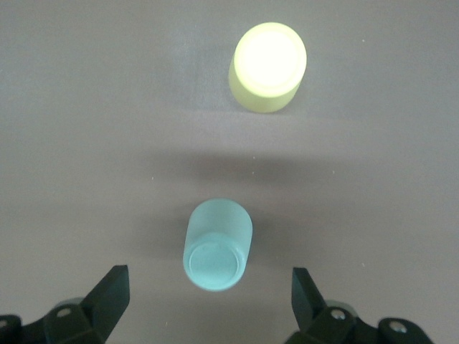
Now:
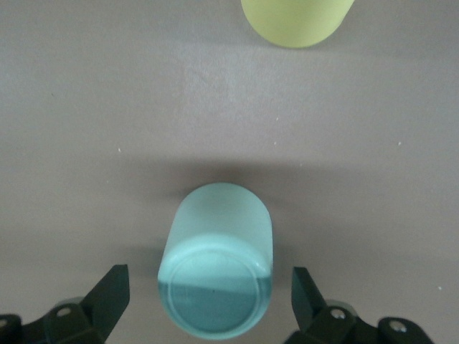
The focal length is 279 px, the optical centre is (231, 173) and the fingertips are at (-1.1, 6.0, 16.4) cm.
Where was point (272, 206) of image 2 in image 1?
[253, 213]
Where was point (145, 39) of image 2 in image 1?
[167, 108]
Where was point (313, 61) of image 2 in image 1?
[276, 121]
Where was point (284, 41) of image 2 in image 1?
[256, 110]
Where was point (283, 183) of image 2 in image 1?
[260, 198]
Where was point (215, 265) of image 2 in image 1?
[214, 250]
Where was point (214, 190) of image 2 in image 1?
[215, 204]
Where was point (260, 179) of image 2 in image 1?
[245, 196]
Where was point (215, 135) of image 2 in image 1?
[214, 167]
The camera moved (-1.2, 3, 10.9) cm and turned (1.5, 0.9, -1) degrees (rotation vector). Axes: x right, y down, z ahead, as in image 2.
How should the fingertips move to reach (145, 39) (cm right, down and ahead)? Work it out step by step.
Same point in image 1: (167, 108)
Lens distortion: small
With the camera's turn undone = (167, 108) rotated by (-1.5, -0.9, 1) degrees = (164, 114)
Parallax in y = 114 - 39 = 75 px
Pixels from centre = 114 - 173 = -59 px
Depth = (focal length × move down - pixels from centre × move ahead) / parallax = (279 × 3 - (-59) × 10.9) / 75 = (837 - (-643.1)) / 75 = 1480.1 / 75 = 19.7 cm
Right of the camera ≈ -6.2 cm
Down from the camera ≈ -9.6 cm
From the fingertips = (right, down, depth) - fingertips = (-6.2, -9.6, 19.7) - (-1.1, 6.0, 16.4) = (-5.1, -15.6, 3.3) cm
Between the fingers? no
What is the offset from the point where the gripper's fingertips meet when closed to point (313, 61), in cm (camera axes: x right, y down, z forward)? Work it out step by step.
Same point in image 1: (276, 121)
Lens distortion: small
With the camera's turn undone = (276, 121) rotated by (-1.5, -0.9, 1) degrees = (272, 129)
Parallax in y = 129 - 61 = 68 px
Pixels from centre = 129 - 173 = -44 px
Depth = (focal length × move down - pixels from centre × move ahead) / parallax = (279 × 3 - (-44) × 10.9) / 68 = (837 - (-479.6)) / 68 = 1316.6 / 68 = 19.4 cm
Right of the camera = (x - centre x) × depth / focal length = (313 - 231) × 19.4 / 279 = 5.7 cm
Down from the camera = (y - centre y) × depth / focal length = (61 - 173) × 19.4 / 279 = -7.8 cm
From the fingertips = (right, down, depth) - fingertips = (5.7, -7.8, 19.4) - (-1.1, 6.0, 16.4) = (6.8, -13.8, 3.0) cm
Between the fingers? no
